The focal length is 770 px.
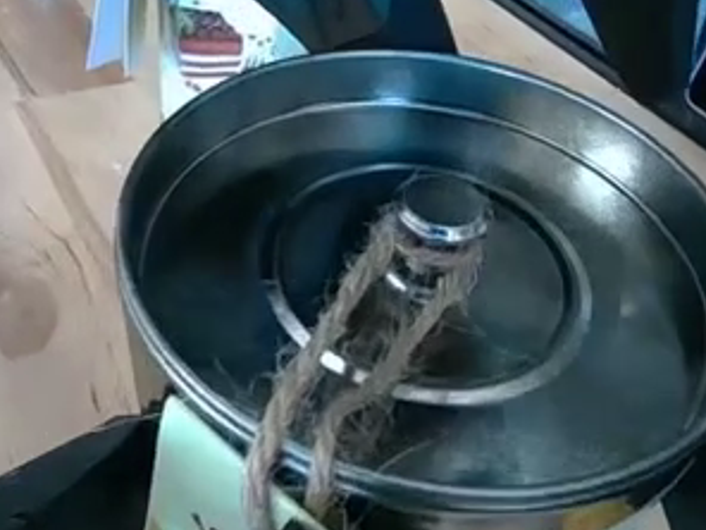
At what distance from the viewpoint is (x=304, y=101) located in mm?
118

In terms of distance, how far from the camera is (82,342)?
0.631 feet

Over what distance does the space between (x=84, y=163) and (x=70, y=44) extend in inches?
3.24

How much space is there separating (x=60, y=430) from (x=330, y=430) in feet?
0.389

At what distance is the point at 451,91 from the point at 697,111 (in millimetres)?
218

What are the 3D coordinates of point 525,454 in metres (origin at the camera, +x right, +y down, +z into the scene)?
(0.018, 0.020, 0.080)

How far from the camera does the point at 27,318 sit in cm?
19.7

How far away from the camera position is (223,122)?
110 millimetres

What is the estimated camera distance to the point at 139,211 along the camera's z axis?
0.314 ft

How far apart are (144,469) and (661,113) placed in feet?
0.913

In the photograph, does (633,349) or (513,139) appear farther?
(513,139)

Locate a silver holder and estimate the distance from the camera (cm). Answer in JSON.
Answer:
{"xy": [442, 352], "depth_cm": 9.0}

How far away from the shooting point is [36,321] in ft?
0.644

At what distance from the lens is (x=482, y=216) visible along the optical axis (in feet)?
0.310

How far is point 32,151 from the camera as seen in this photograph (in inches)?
9.89

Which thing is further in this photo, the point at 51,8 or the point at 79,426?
the point at 51,8

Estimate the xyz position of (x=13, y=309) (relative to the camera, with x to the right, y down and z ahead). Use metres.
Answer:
(-0.089, 0.012, 0.199)

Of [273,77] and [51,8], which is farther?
[51,8]
